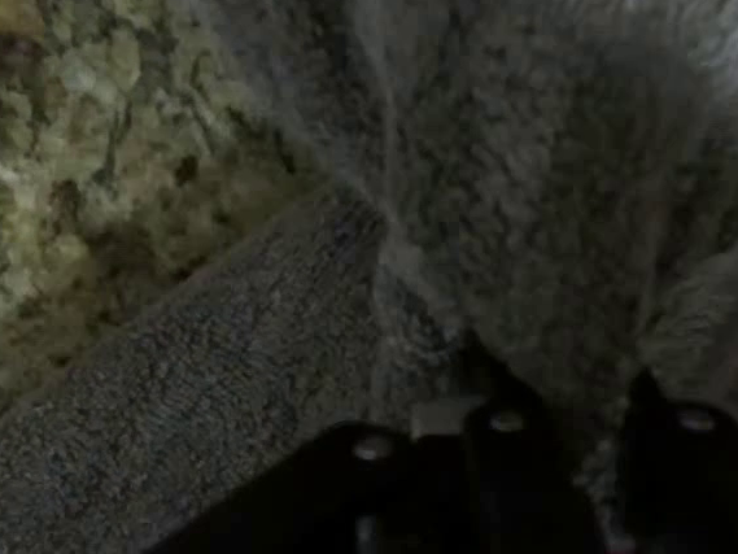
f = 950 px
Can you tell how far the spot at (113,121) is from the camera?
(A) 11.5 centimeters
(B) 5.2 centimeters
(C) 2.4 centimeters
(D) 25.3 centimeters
(D)
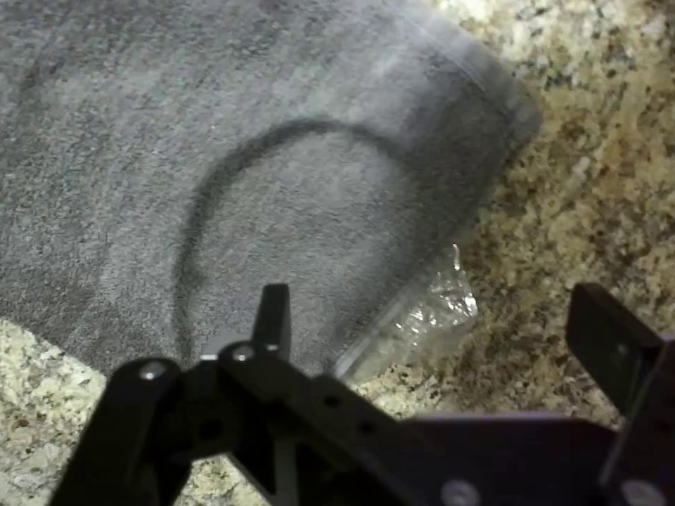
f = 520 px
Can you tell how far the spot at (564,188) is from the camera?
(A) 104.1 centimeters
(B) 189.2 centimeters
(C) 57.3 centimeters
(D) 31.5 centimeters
(D)
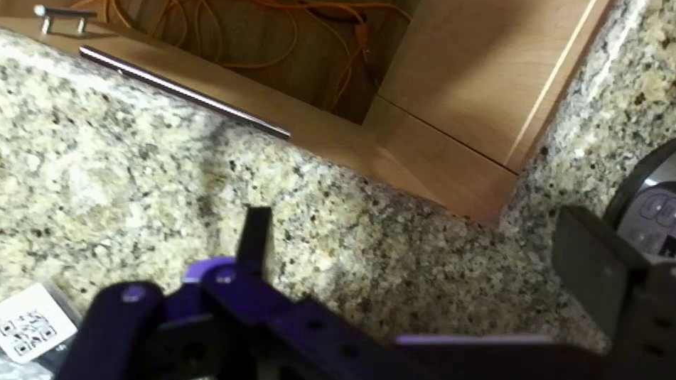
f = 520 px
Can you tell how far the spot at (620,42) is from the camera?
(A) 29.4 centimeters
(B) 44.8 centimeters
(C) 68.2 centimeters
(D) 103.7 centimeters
(B)
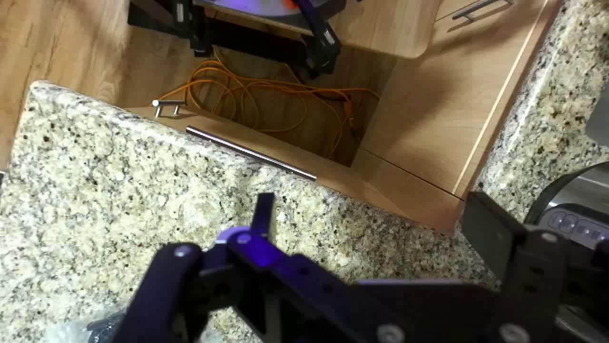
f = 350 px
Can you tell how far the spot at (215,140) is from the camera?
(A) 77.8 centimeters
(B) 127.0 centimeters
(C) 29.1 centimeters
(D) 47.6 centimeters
(D)
